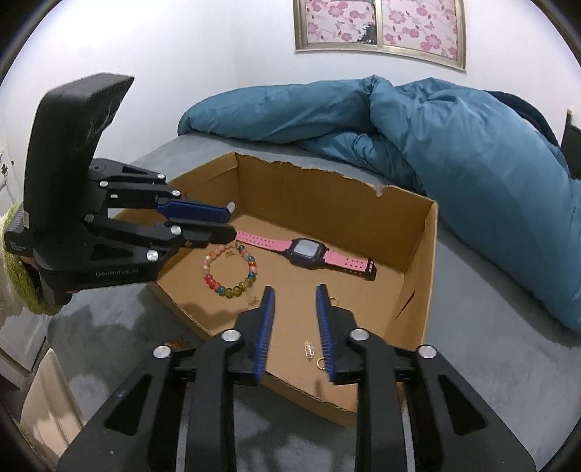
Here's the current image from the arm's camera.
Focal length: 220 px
Operator: Looking at this photo, what's the depth of the open cardboard box at (327, 203)?
Robot: Close to 11.2 inches.
Operator: depth of the pink watch
Robot: It's 11.3 inches away.
Operator: How far off is the spot at pixel (143, 94) from the spot at pixel (162, 102)?
Robot: 7.1 inches or so.
Operator: Can you see a rumpled blue duvet? (Y/N)
Robot: Y.
Operator: Can you tell how far the spot at pixel (148, 218) is from the camera?
Robot: That's 9.3 inches.
